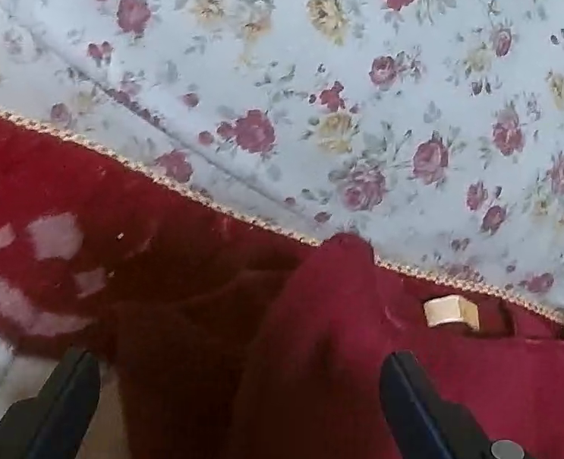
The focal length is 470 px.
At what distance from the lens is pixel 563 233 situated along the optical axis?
12.23 inches

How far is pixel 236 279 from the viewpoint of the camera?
0.24 meters

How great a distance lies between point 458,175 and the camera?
282mm

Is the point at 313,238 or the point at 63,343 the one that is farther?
the point at 313,238

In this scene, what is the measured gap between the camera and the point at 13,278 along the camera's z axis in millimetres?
175

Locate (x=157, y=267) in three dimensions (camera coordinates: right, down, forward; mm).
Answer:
(-62, 19, 228)

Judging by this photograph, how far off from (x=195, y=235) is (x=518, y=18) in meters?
0.24

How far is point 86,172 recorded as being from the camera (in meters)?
0.24

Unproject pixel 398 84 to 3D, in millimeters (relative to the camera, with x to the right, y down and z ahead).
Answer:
(68, -83, 255)

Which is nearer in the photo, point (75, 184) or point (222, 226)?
point (75, 184)

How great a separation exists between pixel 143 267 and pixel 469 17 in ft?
0.77

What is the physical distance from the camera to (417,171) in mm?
279

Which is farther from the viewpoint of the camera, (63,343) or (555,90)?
(555,90)

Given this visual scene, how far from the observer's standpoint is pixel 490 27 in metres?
0.25

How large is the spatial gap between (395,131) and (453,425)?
20.8 centimetres

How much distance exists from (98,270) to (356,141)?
0.16 m

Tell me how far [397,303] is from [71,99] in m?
0.22

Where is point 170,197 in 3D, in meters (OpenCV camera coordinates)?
(-0.064, -0.019, 0.264)

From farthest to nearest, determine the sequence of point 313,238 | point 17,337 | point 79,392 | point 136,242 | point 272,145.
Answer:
point 313,238 > point 272,145 > point 136,242 > point 17,337 > point 79,392

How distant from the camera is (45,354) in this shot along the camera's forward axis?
0.17 meters

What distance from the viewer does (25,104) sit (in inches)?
9.42

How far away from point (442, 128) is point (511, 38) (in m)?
0.08

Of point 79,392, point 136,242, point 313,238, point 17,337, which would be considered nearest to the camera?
point 79,392
